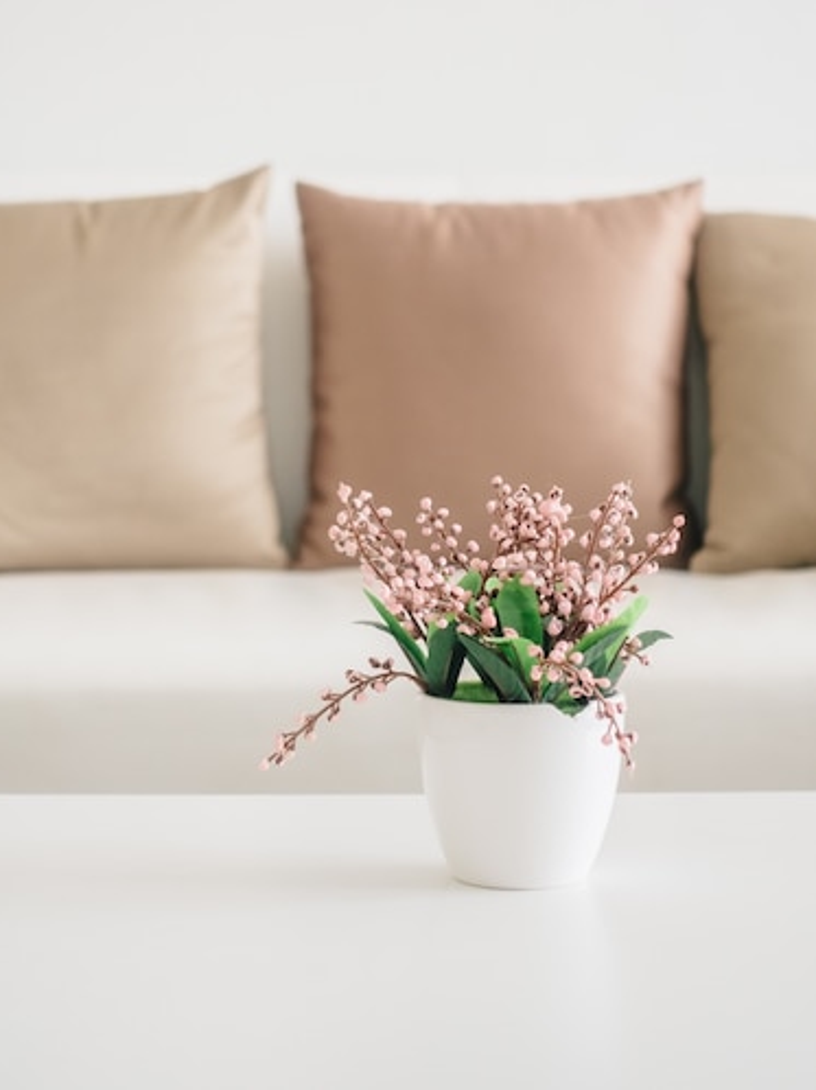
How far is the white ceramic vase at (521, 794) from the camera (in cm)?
117.8
